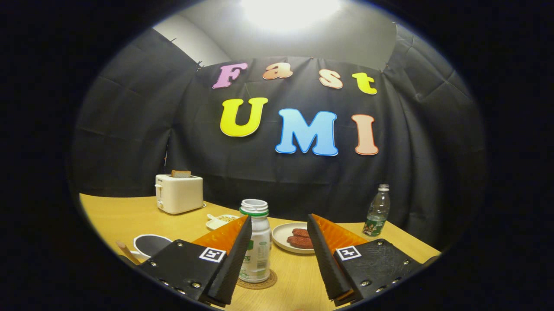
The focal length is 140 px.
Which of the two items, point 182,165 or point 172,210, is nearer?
point 172,210

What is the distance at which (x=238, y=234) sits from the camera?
98 millimetres

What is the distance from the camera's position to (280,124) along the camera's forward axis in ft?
2.808

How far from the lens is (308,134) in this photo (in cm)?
82.3

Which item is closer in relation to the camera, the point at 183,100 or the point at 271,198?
the point at 271,198

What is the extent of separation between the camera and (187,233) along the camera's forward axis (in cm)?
32.0

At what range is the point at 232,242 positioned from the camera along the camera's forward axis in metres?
0.085

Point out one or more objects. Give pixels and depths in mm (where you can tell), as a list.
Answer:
- small white dish (218,223): 430 mm
- white bottle (258,246)
- wooden table (117,216)
- white cup (149,244)
- white plate (283,235): 396 mm
- round cork coaster (265,283)

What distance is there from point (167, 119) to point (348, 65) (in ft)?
5.680

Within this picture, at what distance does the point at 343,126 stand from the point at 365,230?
2.331ft

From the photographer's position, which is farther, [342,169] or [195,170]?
[195,170]

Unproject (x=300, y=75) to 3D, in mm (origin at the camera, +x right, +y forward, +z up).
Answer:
(158, 907, 765)

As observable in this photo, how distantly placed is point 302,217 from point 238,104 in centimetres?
96.6

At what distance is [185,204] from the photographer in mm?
498

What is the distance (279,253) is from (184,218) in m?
0.404

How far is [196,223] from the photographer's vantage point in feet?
1.370

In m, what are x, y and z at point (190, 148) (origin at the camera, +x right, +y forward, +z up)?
(-0.689, 0.927, 0.110)

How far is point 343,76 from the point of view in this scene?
868mm
